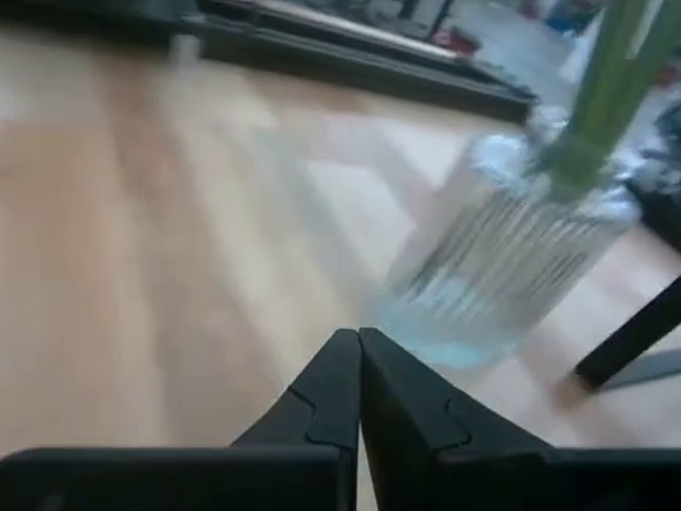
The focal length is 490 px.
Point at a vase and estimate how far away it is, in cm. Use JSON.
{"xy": [508, 241], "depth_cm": 14.4}
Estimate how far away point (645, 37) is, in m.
0.114
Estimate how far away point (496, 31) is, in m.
4.343
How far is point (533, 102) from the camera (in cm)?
43.8
